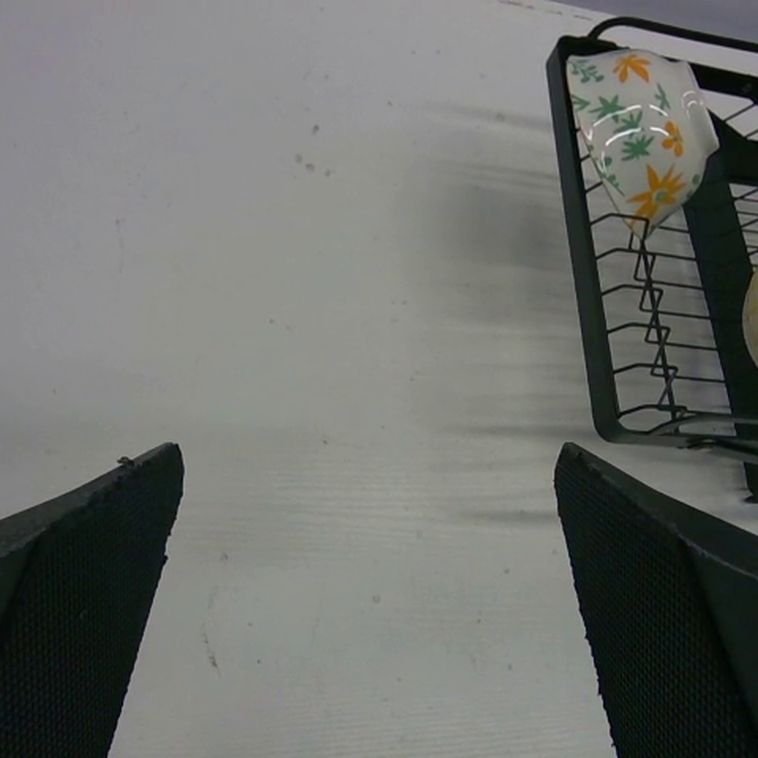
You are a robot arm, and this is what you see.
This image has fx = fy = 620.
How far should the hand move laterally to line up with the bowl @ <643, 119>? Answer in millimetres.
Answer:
right 143
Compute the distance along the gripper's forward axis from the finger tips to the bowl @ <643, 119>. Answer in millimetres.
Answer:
243
